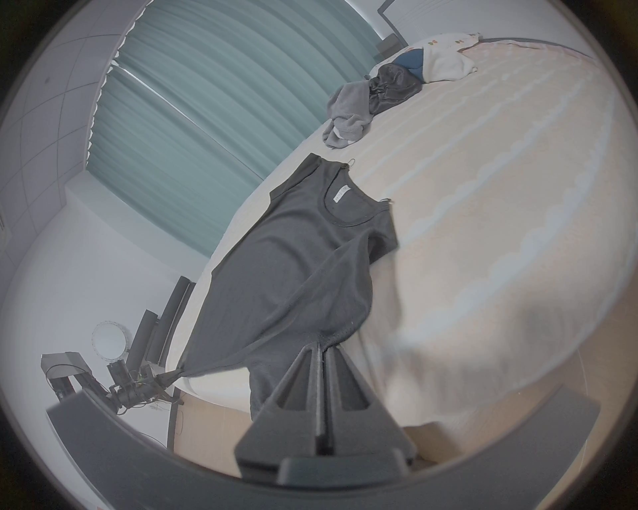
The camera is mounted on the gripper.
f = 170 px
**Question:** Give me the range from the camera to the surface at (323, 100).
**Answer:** 45.4 in

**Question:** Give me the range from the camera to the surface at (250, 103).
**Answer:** 44.2 in

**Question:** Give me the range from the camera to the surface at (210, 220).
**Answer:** 78.9 in

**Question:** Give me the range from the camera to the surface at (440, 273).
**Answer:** 4.3 in

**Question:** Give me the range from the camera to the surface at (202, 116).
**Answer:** 44.6 in

